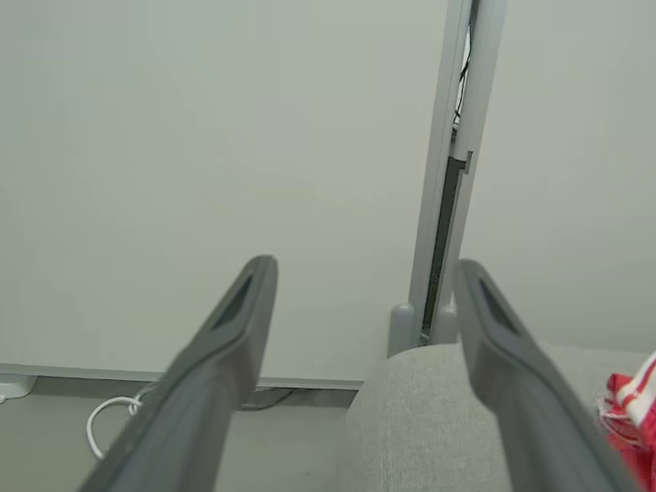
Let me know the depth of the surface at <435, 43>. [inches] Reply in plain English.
The range from the camera to the surface at <435, 43> is 23.2 inches.

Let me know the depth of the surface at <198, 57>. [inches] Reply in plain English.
The range from the camera to the surface at <198, 57> is 24.1 inches.

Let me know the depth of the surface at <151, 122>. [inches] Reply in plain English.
The range from the camera to the surface at <151, 122> is 25.5 inches.

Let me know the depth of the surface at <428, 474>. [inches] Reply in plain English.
The range from the camera to the surface at <428, 474> is 11.9 inches.

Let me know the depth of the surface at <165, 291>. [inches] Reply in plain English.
The range from the camera to the surface at <165, 291> is 29.4 inches.

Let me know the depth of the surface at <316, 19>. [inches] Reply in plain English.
The range from the camera to the surface at <316, 19> is 23.1 inches.

